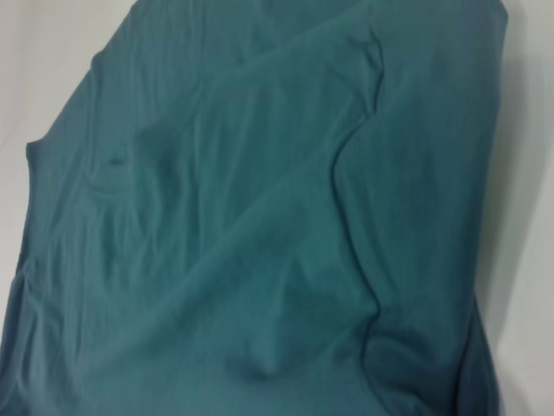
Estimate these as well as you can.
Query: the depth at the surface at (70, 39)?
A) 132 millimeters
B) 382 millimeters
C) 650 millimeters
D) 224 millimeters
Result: C
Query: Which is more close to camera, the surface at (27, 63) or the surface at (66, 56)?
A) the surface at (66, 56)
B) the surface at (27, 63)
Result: A
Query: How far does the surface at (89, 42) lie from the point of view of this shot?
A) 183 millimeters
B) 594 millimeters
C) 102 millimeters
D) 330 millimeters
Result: B
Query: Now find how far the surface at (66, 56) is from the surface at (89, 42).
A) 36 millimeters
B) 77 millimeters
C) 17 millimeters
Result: B
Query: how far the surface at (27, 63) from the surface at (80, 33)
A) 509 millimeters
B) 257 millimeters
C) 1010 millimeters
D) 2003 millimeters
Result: B
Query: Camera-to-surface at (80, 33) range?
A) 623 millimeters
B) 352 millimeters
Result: A
